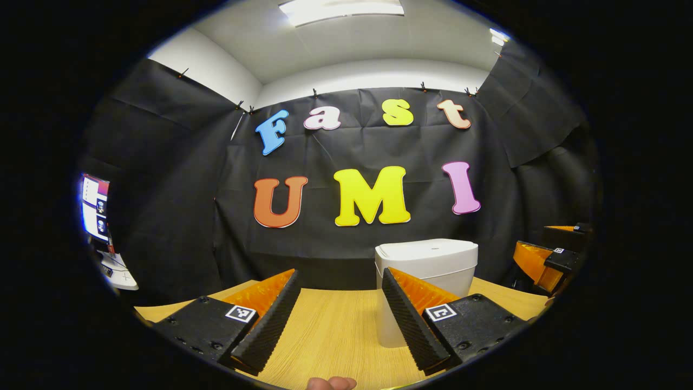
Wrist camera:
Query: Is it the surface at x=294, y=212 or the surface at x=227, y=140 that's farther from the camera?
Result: The surface at x=227, y=140.
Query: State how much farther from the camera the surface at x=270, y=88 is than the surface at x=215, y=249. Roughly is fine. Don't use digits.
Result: Five hundred seventy-nine millimetres.
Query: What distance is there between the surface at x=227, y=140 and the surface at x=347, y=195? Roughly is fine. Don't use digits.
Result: Eight hundred fifty-nine millimetres.
